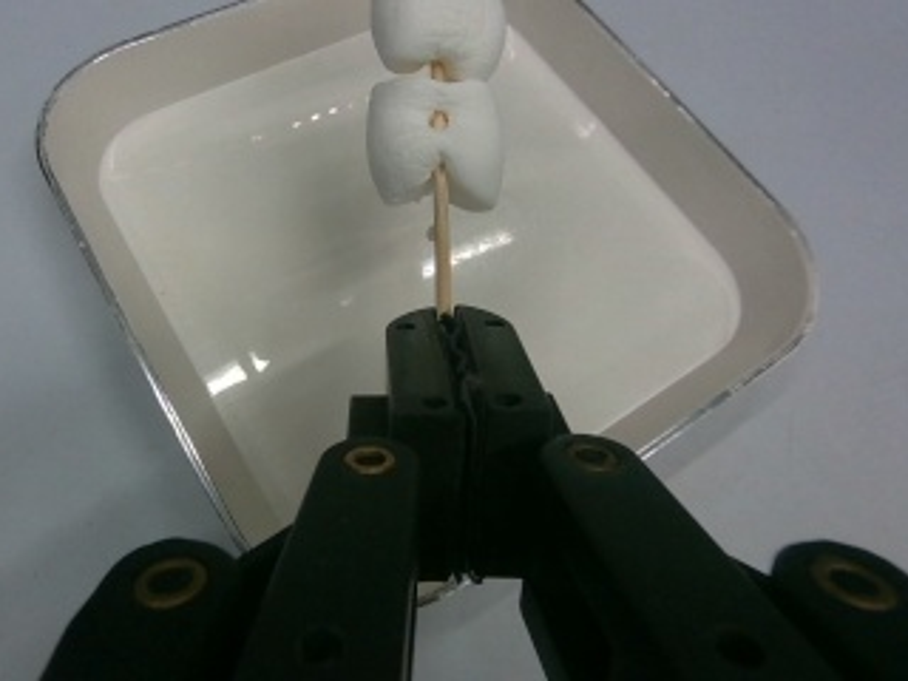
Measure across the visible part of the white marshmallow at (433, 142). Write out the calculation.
True size ≈ 2.1 cm
Edge pixels: (367, 139), (500, 146)
Apparent size = √((500 - 367)² + (146 - 139)²) = 133 px
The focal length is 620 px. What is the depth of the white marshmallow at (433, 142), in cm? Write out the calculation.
Distance = focal length · true size / apparent size = 620 · 2.1 / 133 = 9.8 cm
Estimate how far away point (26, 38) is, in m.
0.18
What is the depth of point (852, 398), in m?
0.16
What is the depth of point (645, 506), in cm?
6.5
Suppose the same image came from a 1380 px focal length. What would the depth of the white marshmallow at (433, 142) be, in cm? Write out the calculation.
Distance = focal length · true size / apparent size = 1380 · 2.1 / 133 = 21.8 cm
